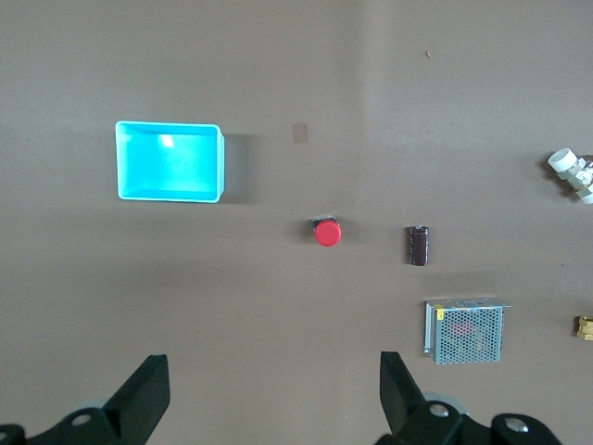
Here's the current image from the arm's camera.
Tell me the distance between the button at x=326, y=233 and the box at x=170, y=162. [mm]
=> Approximately 275 millimetres.
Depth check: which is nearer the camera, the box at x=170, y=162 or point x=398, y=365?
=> The closer one is point x=398, y=365.
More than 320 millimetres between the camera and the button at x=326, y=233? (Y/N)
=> Y
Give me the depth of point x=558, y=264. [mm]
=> The depth is 612 millimetres.
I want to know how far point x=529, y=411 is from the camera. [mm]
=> Depth: 659 millimetres.
